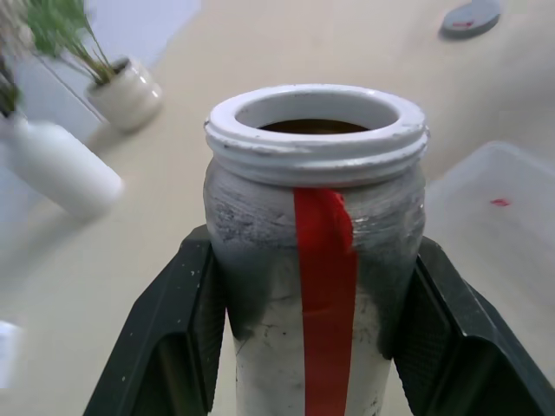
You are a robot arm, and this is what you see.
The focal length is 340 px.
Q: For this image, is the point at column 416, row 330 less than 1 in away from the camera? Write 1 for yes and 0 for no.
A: 0
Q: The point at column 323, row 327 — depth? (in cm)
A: ~6.6 cm
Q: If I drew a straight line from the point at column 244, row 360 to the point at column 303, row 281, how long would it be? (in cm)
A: ~3.5 cm
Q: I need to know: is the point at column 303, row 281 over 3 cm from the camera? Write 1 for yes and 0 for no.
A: 1
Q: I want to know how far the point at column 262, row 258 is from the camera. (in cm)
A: ~6.1 cm
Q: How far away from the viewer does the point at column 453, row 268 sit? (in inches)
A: ~2.7 in
